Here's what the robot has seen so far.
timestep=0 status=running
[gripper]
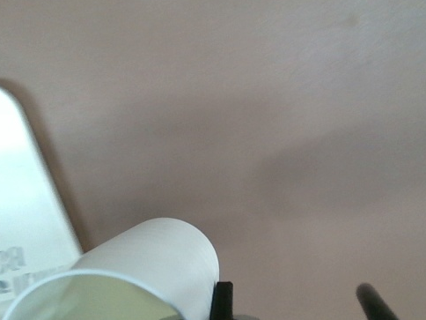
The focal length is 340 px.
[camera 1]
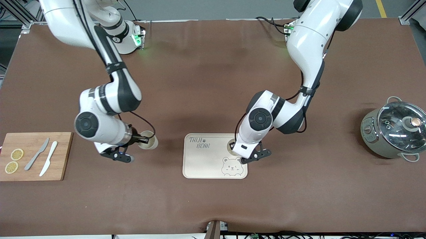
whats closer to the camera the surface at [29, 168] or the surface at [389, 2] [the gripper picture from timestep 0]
The surface at [389, 2].
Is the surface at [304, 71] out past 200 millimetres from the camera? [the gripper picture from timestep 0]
Yes.
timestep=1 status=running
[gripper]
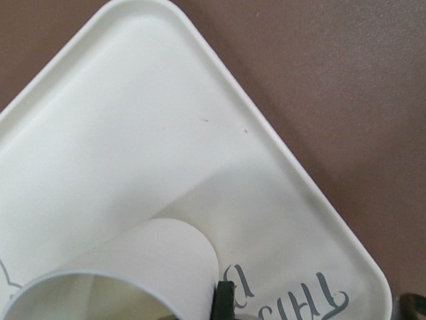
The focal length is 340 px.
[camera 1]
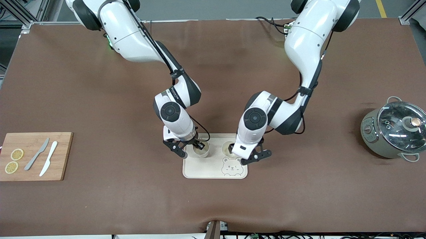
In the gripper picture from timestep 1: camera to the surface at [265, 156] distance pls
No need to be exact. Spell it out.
One hundred seventy-three millimetres.
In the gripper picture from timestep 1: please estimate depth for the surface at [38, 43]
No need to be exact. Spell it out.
Two hundred four millimetres.
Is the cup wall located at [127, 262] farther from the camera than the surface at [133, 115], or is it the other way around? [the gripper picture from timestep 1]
The surface at [133, 115].
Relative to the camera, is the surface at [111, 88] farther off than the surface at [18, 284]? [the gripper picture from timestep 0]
No.
